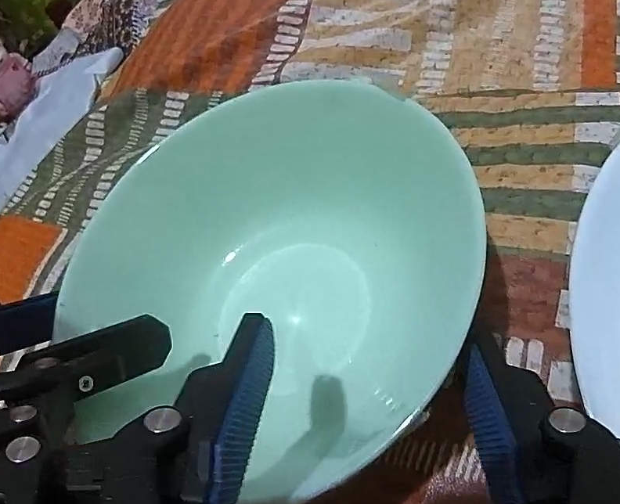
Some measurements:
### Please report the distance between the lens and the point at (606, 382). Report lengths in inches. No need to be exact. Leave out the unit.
3

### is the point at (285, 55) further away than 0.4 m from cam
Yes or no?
No.

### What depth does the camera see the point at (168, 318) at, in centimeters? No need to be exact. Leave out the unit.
18

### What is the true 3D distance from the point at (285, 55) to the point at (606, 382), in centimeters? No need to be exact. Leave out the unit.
26

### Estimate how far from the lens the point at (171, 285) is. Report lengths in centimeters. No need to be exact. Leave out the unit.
18

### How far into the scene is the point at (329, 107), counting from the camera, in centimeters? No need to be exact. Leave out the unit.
17

